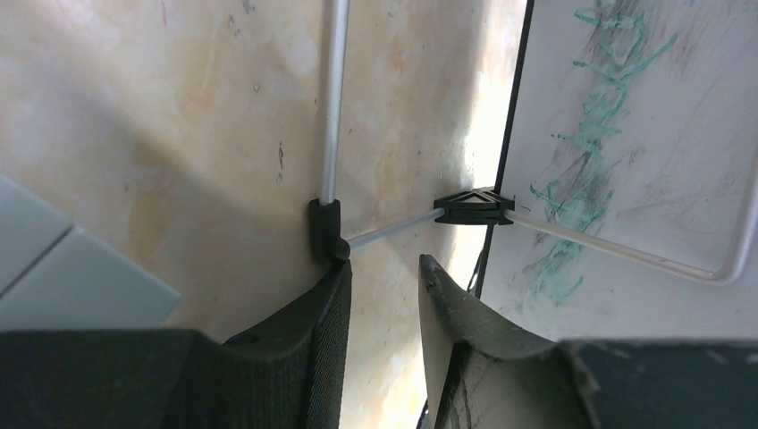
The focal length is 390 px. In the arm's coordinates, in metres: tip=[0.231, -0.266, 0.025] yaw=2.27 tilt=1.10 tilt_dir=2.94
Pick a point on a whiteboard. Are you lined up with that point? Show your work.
Whiteboard: at (633, 149)
Spot straight below the gripper: (353, 256)
Error right in the picture ~ 0.076 m
Error up in the picture ~ 0.042 m
Picture right, in the arm's axes = (cos(yaw), sin(yaw)) = (cos(2.27), sin(2.27)) = (-0.644, 0.765)
Picture up, in the arm's axes = (-sin(yaw), cos(yaw)) = (-0.765, -0.644)
Move = error right * picture right + error up * picture up = 0.076 * (-0.644, 0.765) + 0.042 * (-0.765, -0.644) = (-0.081, 0.031) m
New position = tip + move = (0.231, -0.266) + (-0.081, 0.031) = (0.150, -0.235) m
Distance to move = sqrt((-0.081)**2 + 0.031**2) = 0.087 m
Lined up (within 0.02 m)? 0.087 >= 0.02, so no
